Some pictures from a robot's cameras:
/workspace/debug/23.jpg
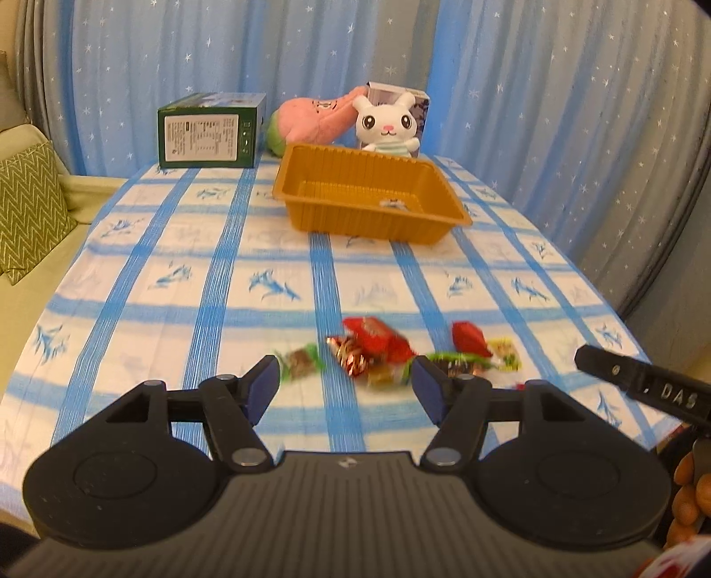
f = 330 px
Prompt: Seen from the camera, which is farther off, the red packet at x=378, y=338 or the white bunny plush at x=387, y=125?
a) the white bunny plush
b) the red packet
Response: a

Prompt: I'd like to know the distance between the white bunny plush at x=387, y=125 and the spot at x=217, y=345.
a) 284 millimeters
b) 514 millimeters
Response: b

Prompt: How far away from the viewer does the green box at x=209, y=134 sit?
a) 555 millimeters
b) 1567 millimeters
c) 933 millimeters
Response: a

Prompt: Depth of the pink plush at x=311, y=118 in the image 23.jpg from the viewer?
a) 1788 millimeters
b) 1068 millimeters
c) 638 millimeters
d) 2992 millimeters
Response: c

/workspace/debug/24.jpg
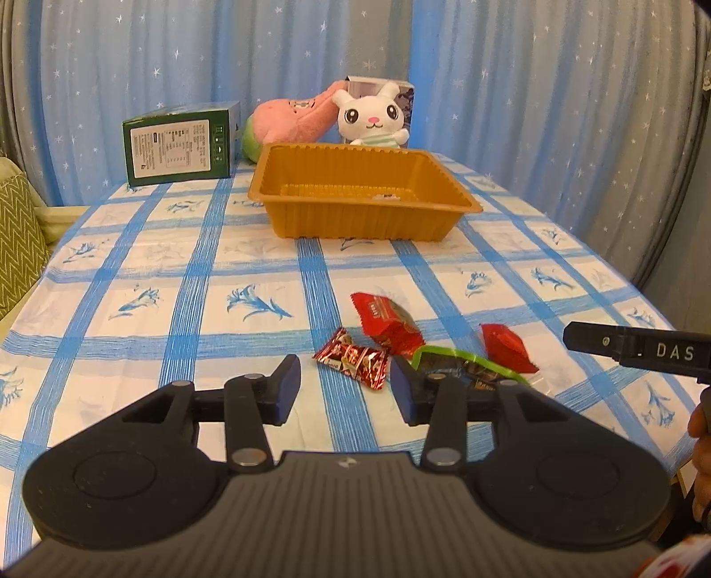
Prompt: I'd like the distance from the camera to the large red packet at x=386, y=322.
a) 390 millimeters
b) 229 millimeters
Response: b

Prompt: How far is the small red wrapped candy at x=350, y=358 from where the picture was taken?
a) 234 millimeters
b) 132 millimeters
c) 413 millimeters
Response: a

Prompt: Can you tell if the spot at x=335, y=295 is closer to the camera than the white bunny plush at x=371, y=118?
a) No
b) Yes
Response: b

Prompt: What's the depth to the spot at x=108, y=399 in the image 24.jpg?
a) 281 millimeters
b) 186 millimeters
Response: b

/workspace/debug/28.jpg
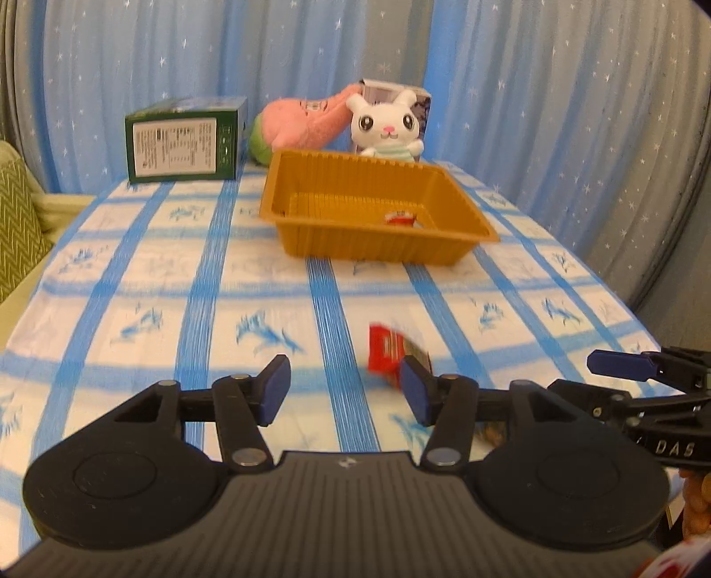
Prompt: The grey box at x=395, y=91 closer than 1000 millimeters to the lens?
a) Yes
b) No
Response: a

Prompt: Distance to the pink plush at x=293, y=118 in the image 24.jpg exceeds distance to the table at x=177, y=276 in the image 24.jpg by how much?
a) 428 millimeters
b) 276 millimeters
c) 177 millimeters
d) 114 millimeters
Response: b

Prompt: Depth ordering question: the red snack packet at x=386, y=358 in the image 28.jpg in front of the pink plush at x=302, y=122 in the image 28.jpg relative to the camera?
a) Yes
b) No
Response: a

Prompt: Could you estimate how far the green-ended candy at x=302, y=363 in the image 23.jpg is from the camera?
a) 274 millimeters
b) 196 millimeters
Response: a

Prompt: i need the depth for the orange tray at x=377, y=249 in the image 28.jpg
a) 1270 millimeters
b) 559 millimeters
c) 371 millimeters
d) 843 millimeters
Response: c

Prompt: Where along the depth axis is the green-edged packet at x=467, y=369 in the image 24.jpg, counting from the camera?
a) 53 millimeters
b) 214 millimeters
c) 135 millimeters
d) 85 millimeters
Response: b

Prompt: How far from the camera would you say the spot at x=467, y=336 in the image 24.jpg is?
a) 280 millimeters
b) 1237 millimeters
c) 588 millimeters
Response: a

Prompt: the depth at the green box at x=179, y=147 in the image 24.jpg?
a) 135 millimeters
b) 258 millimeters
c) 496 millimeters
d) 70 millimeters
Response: c

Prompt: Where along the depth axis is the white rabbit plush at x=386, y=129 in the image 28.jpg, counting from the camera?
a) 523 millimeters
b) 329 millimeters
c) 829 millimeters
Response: a

